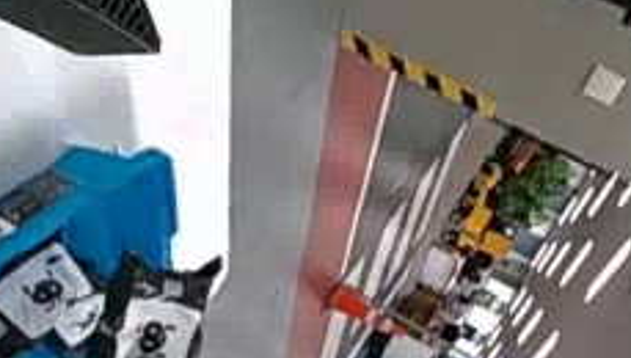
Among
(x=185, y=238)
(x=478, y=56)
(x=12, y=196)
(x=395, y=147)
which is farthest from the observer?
(x=395, y=147)

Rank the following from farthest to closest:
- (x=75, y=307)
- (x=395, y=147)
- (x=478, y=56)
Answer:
(x=395, y=147), (x=478, y=56), (x=75, y=307)

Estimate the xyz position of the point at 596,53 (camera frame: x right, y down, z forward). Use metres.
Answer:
(1.076, -0.481, 2.220)

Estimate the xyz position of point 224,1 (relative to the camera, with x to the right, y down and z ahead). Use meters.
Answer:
(-0.086, -0.172, 0.608)

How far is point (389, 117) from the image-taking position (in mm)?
4247

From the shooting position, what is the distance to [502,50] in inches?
95.46

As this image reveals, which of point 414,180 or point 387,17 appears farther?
point 414,180

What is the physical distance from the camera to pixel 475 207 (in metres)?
10.030

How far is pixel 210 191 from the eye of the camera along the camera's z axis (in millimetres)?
765

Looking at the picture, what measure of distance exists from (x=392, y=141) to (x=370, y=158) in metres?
0.428

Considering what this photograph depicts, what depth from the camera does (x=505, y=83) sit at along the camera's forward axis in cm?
248.7

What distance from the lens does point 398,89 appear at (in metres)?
4.109

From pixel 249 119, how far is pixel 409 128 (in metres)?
2.656

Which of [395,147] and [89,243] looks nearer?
[89,243]

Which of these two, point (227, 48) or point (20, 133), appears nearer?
point (20, 133)

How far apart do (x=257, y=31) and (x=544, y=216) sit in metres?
9.469

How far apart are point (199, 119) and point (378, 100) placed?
10.768 feet

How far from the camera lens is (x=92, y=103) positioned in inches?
20.32

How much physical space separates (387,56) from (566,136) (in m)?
0.867

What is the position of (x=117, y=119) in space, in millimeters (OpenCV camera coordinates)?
(-173, -51, 550)

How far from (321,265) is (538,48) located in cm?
267.6

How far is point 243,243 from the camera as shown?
119.92 inches

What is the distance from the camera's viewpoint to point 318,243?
4.207m
